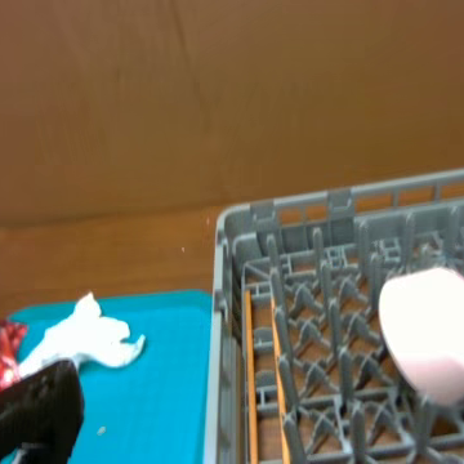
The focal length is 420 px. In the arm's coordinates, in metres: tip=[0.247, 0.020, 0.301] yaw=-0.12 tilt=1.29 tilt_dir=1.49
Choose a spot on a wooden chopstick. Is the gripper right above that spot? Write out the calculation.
Wooden chopstick: at (246, 300)
Where the gripper would land: below the image
Gap right in the image: about -0.081 m
Gap up in the image: about 0.272 m
Image right, in the arm's axes = (cos(yaw), sin(yaw)) = (cos(-0.12), sin(-0.12)) = (0.993, -0.120)
Image up, in the arm's axes = (-sin(yaw), cos(yaw)) = (0.120, 0.993)
Move = gap right * image right + gap up * image up = -0.081 * (0.993, -0.120) + 0.272 * (0.120, 0.993) = (-0.048, 0.280) m
Goal = tip + move = (0.247, 0.020) + (-0.048, 0.280) = (0.199, 0.300) m
Distance to move = sqrt((-0.048)^2 + 0.280^2) = 0.284 m
Lined up (within 0.02 m)? 0.284 >= 0.02, so no
